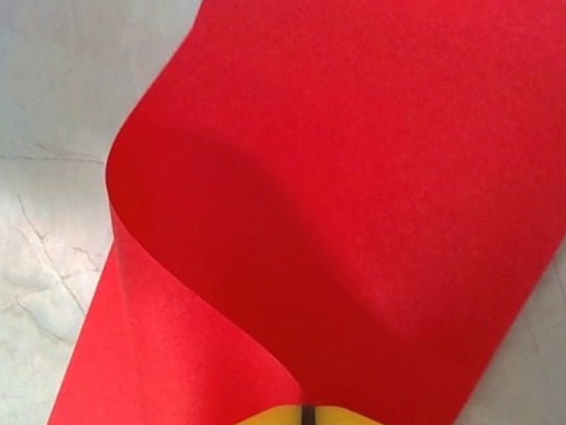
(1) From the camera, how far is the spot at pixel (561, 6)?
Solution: Estimated at 9.2 cm.
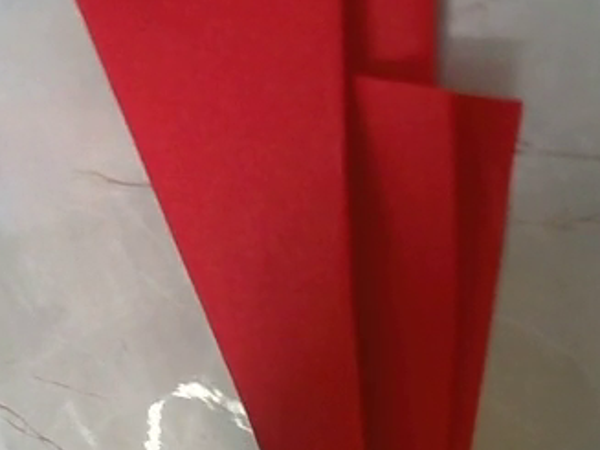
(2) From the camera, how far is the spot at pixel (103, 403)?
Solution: Estimated at 12.2 cm.
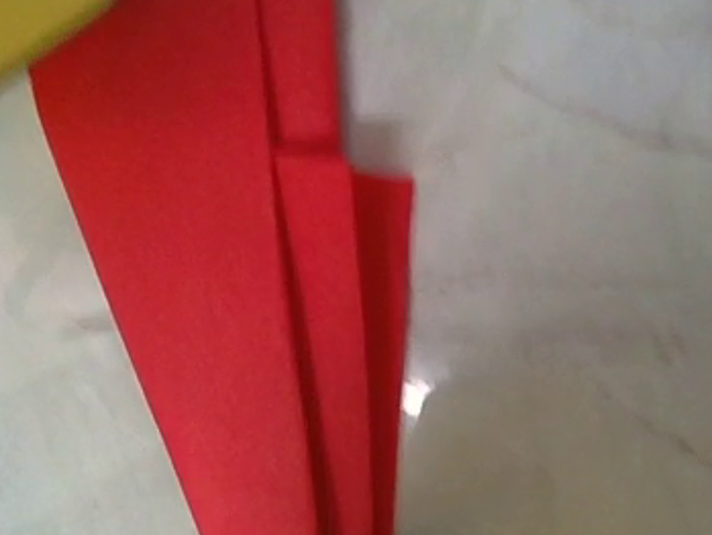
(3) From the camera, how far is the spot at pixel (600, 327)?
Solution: Estimated at 7.3 cm.
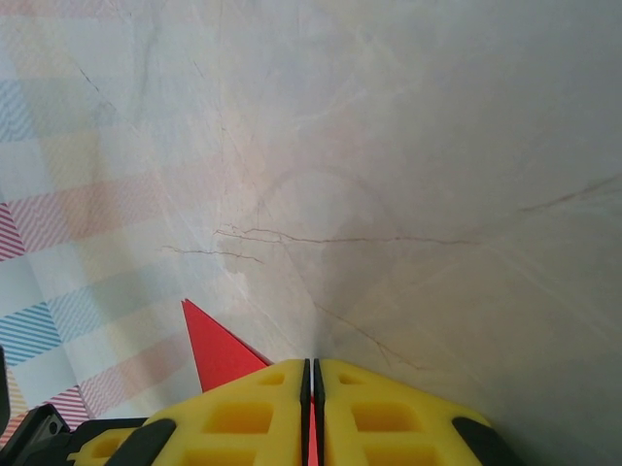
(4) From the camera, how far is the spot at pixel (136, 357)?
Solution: Estimated at 24.3 cm.
